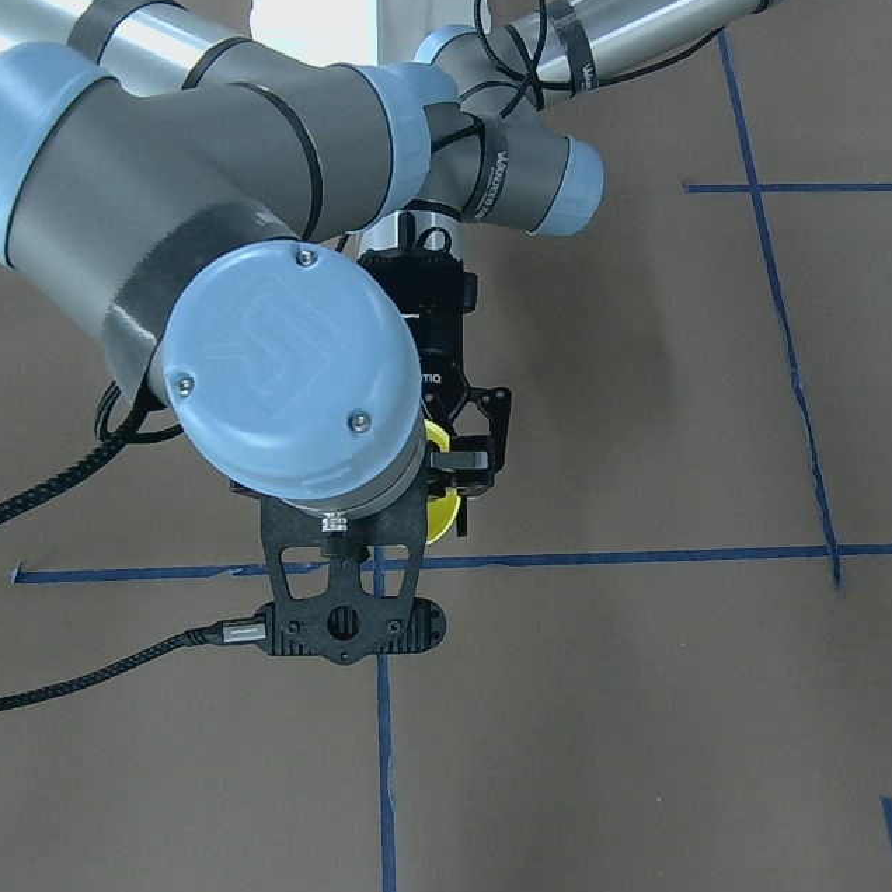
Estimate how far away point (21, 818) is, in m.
0.74
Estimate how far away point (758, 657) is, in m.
0.81
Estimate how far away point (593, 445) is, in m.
0.89
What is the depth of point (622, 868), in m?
0.75
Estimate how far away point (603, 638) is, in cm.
81.5
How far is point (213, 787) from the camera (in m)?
0.76
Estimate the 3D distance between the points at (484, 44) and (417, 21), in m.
0.27
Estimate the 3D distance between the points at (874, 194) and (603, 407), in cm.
39.7
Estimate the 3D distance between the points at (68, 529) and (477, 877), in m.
0.45
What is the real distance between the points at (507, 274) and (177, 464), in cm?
36.9
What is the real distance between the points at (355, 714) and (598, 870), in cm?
22.3
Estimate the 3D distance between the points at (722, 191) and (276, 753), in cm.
71.1
